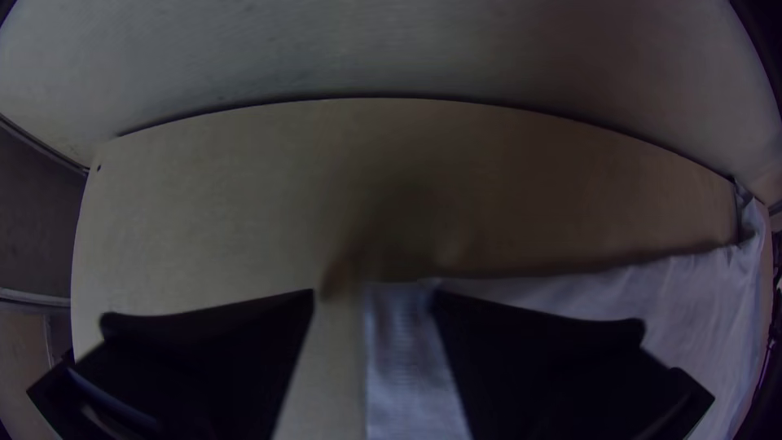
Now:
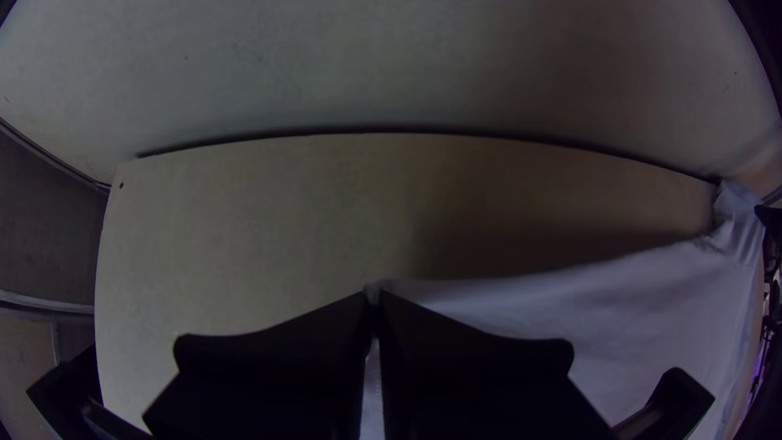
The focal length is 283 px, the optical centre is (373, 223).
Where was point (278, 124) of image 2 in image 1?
[272, 92]
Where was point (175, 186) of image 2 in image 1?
[152, 165]
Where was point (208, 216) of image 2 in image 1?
[184, 200]
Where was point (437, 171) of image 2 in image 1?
[465, 149]
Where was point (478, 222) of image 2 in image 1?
[514, 214]
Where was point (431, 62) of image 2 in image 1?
[461, 17]
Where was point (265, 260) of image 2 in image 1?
[248, 255]
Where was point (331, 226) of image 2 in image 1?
[331, 214]
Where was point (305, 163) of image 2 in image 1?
[300, 135]
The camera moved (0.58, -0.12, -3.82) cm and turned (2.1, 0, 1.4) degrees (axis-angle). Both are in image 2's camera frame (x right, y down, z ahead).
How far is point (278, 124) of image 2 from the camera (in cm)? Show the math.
Same point in image 1: (272, 92)
Lens distortion: too large to triangulate
Depth ~ 20.9 cm
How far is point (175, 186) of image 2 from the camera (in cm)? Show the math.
Same point in image 1: (152, 165)
Lens distortion: too large to triangulate
Depth ~ 19.4 cm
